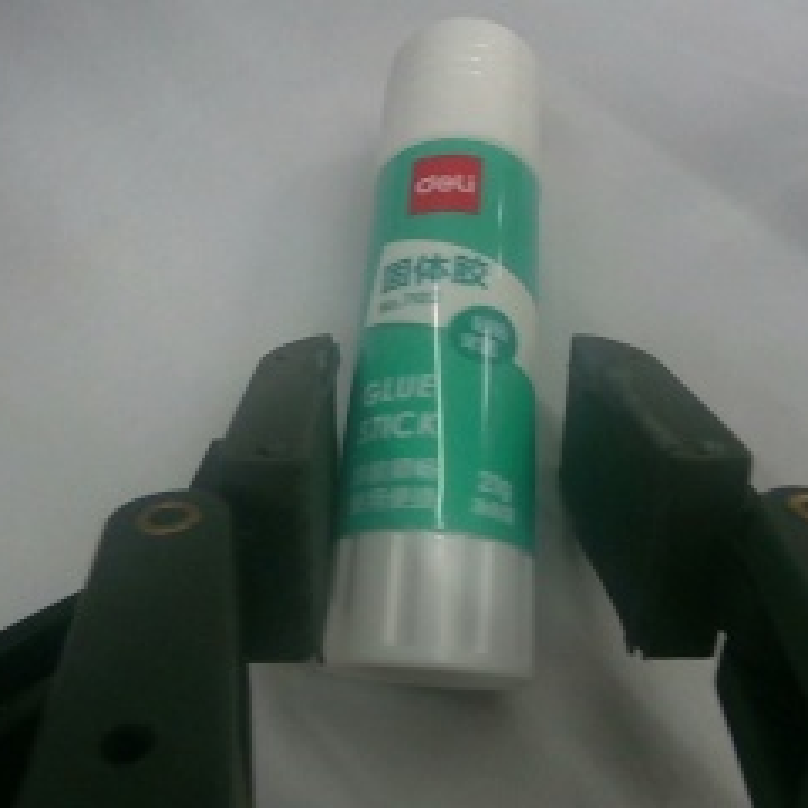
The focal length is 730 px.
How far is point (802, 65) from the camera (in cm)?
14.4
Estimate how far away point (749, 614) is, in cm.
6.8
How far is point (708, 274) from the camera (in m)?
0.123
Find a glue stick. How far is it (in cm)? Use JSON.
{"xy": [432, 577], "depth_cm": 7.6}
